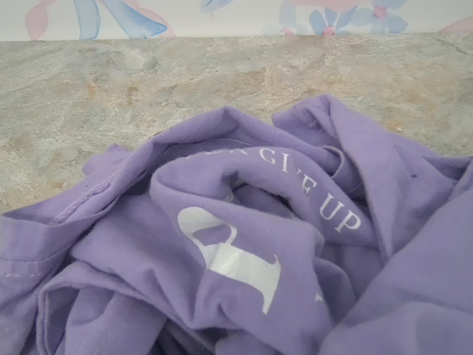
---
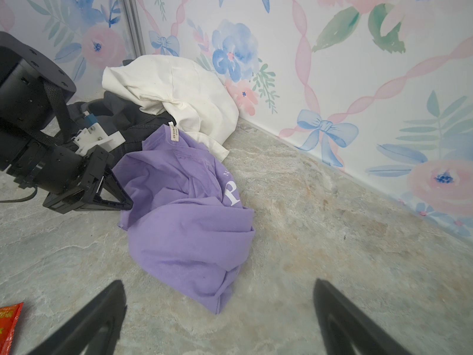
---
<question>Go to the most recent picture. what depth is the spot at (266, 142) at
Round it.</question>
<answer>57 centimetres</answer>
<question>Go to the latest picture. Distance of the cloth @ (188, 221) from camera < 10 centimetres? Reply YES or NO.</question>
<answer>NO</answer>
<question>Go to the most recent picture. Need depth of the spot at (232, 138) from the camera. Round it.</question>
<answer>56 centimetres</answer>
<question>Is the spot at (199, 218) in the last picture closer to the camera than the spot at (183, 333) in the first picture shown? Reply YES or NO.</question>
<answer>NO</answer>
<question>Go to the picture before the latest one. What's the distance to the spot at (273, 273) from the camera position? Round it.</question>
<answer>11 centimetres</answer>
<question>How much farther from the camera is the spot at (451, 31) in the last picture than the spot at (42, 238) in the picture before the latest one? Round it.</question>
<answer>20 centimetres</answer>
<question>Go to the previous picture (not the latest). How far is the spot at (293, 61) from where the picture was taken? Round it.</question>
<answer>35 centimetres</answer>
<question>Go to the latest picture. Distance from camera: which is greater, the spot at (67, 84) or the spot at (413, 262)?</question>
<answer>the spot at (413, 262)</answer>
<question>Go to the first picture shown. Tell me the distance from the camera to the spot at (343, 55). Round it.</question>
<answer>36 centimetres</answer>
